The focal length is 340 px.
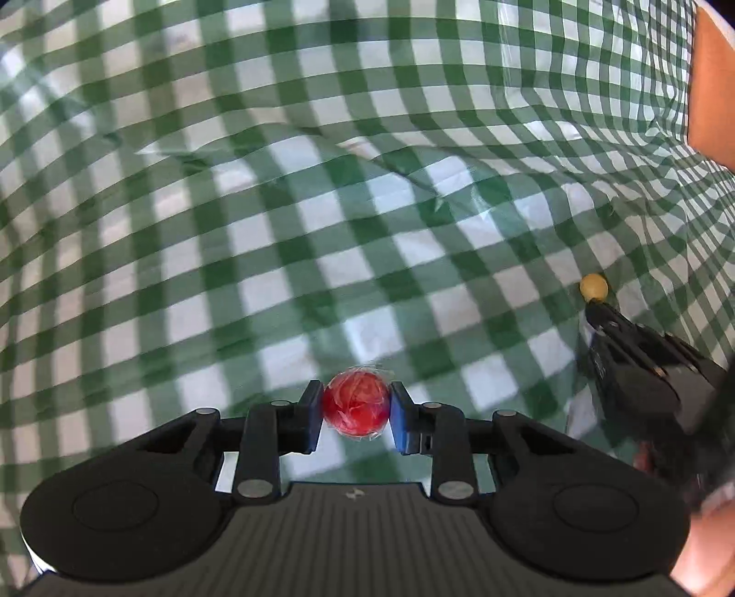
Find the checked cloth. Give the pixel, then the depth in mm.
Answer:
(322,206), 274 mm

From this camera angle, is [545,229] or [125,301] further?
[545,229]

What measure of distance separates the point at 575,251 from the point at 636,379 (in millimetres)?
164

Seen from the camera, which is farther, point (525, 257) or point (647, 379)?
point (525, 257)

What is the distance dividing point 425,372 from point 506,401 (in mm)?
59

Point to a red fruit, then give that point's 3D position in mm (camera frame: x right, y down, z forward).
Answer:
(355,404), at (-1, 39, 132)

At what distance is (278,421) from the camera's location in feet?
0.317

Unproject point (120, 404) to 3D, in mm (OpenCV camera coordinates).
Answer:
(-168, 69, 191)

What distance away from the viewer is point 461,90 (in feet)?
1.043

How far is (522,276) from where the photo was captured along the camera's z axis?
0.827 ft

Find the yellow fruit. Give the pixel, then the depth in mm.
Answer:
(594, 286), 230 mm

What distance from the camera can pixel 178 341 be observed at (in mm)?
216

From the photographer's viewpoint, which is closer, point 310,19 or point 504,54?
point 310,19

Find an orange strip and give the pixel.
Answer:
(712, 92)

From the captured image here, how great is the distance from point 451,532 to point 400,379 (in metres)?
0.163

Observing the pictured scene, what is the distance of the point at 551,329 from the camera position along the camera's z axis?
0.231 m

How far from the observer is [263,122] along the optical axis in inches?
10.02

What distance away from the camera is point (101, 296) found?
0.228 m

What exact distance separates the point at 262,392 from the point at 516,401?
16.5 cm

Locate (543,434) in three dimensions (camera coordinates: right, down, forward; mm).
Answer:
(50, 35, 78)

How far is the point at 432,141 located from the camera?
29.2cm
